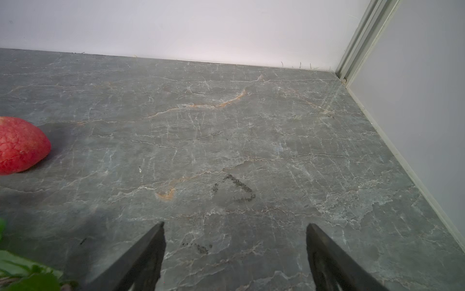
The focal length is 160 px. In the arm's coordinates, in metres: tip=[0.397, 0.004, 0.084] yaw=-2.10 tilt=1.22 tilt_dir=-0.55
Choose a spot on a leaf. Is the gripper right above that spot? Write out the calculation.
Leaf: at (39, 282)
Spot straight below the gripper: (229, 258)
Gap right in the image ≈ -0.118 m
Gap up in the image ≈ -0.017 m
Image right, in the arm's axes = (cos(yaw), sin(yaw)) = (cos(-2.10), sin(-2.10)) = (-0.505, -0.863)
Image up, in the arm's axes = (-sin(yaw), cos(yaw)) = (0.863, -0.505)
Move = gap right × image right + gap up × image up = -0.118 × (-0.505, -0.863) + (-0.017) × (0.863, -0.505) = (0.045, 0.110) m
Goal = tip + move = (0.397, 0.004) + (0.045, 0.110) = (0.442, 0.114) m
Distance to move = √(0.045² + 0.110²) = 0.119 m
Lined up (within 0.02 m)? 0.119 ≥ 0.02, so no
